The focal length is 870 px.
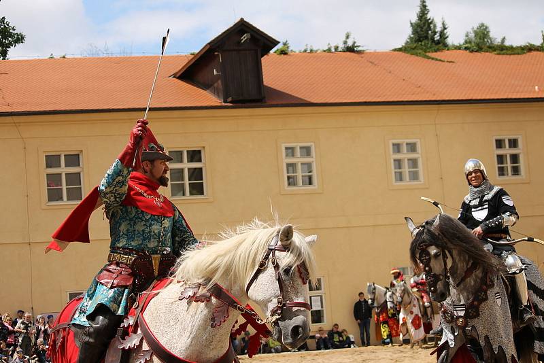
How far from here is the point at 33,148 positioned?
23641 mm

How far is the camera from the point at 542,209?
2711 cm

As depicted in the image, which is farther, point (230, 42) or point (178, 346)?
point (230, 42)

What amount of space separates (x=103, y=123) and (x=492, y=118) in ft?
39.1

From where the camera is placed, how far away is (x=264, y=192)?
82.1 feet

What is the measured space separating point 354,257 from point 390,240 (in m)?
1.29

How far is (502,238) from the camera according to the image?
8875 mm

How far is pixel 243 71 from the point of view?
83.4 feet

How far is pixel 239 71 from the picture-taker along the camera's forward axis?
25.4 meters

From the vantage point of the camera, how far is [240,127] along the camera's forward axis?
24938 mm

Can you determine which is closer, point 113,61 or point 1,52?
point 113,61

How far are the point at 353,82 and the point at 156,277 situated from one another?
21.7 meters

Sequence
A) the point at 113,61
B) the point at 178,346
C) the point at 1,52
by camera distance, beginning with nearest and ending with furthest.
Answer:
the point at 178,346, the point at 113,61, the point at 1,52

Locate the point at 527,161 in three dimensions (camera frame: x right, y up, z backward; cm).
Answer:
(800, 63, -2716)

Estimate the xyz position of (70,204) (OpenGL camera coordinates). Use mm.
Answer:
(-5531, -644, -23781)

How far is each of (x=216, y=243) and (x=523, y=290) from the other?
13.4 feet

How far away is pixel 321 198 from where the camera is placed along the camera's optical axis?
2547 centimetres

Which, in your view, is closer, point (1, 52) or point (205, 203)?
point (205, 203)

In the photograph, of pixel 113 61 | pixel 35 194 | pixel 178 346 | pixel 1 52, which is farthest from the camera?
pixel 1 52

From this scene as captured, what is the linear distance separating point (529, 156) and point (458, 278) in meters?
20.3

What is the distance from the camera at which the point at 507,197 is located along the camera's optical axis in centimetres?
877

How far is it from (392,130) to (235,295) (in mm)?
21086

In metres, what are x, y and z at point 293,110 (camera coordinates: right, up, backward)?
(0.62, 2.07, -25.20)
